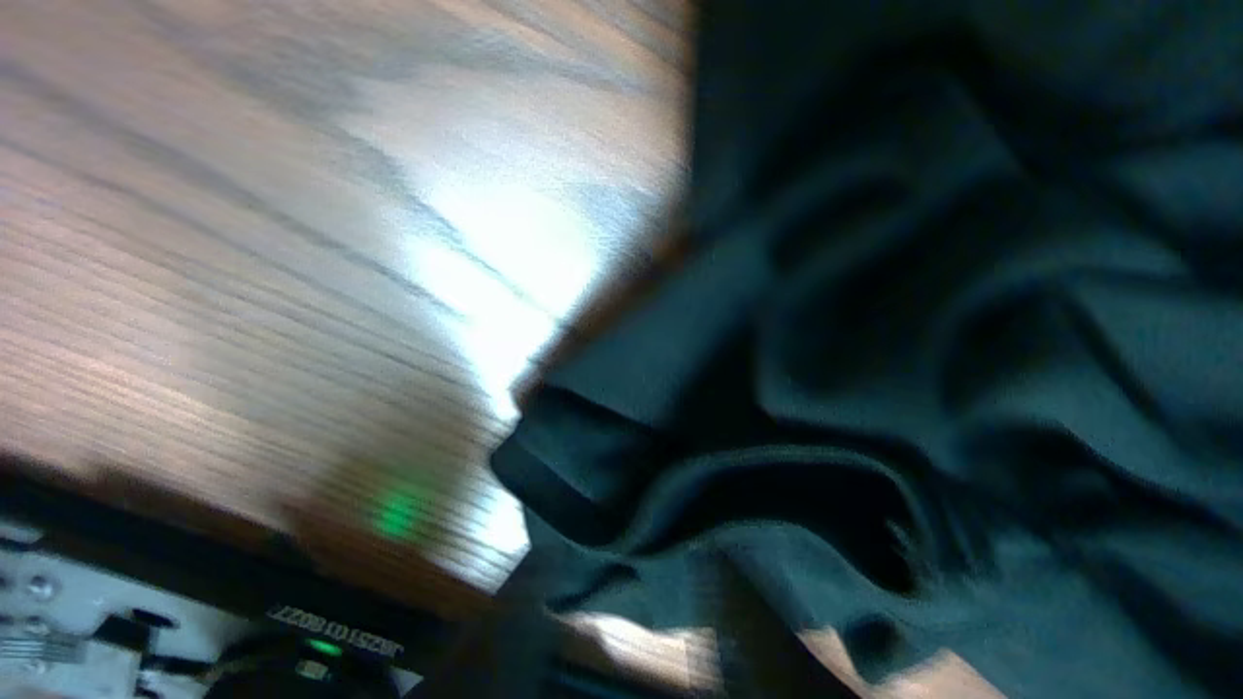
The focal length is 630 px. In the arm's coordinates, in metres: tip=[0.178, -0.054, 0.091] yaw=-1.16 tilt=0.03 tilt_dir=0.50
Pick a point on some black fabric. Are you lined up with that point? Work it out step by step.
Black fabric: pixel (907, 406)
Spot straight below the gripper: (625, 328)
Gap right in the picture ≈ 0.080 m
Gap up in the picture ≈ -0.015 m
Picture right, in the arm's axes = (cos(yaw), sin(yaw)) = (cos(-1.16), sin(-1.16)) = (0.399, -0.917)
Picture up, in the arm's axes = (-sin(yaw), cos(yaw)) = (0.917, 0.399)
Move = gap right × picture right + gap up × picture up = 0.080 × (0.399, -0.917) + (-0.015) × (0.917, 0.399) = (0.018, -0.079) m
New position = tip + move = (0.178, -0.054) + (0.018, -0.079) = (0.196, -0.133) m
Distance to move = √(0.018² + (-0.079)²) = 0.081 m
Lined up (within 0.02 m)? 0.081 ≥ 0.02, so no
